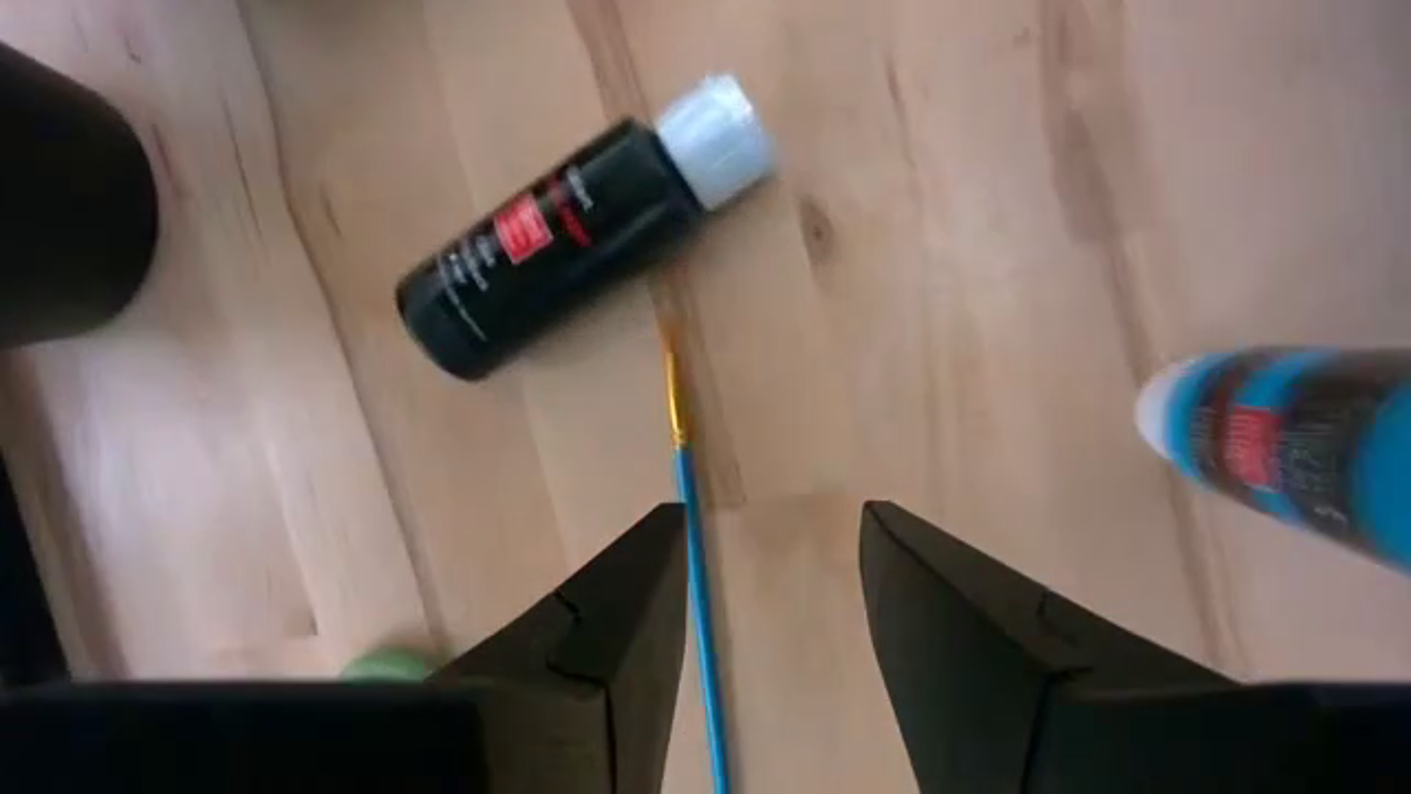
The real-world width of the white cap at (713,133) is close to 21 mm.
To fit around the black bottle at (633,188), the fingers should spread 29 mm.
